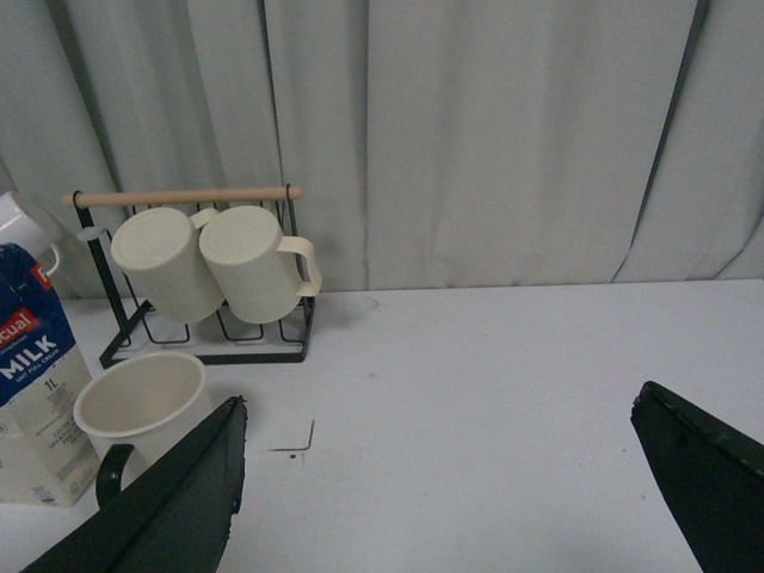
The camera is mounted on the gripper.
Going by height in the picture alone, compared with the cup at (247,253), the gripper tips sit lower.
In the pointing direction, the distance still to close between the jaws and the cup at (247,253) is 311 mm.
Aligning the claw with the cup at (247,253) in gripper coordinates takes 130 mm to the left and 114 mm down.
